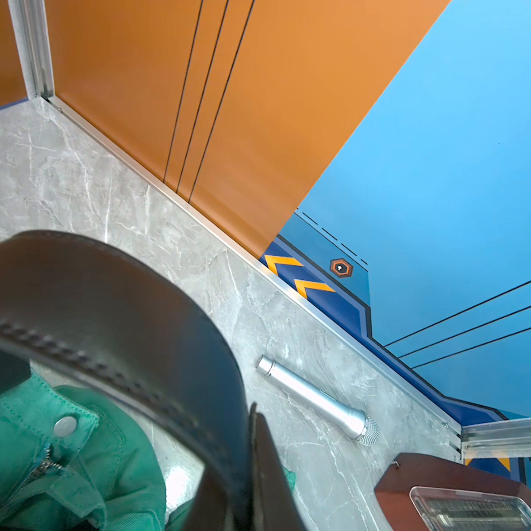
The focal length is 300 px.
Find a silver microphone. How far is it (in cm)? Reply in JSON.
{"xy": [351, 419], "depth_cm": 51.0}
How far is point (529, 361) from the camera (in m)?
0.502
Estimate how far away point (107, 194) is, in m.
0.592
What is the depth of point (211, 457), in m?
0.065
